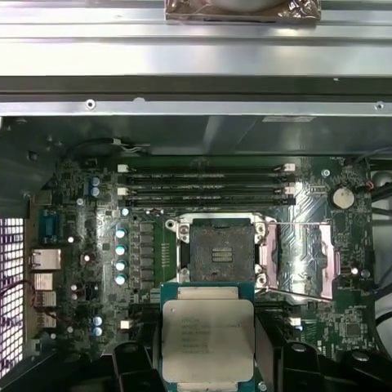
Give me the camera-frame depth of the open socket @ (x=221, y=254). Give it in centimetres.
About 29.6 centimeters from the camera.
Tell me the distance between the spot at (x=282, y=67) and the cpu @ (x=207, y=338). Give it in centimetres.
I get 28.8 centimeters.
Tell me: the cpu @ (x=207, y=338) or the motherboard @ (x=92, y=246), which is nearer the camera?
The cpu is the nearer one.
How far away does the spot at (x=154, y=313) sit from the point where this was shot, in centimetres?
14.9 centimeters from the camera.
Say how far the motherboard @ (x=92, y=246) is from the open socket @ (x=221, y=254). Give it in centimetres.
Estimated: 11.8 centimeters.
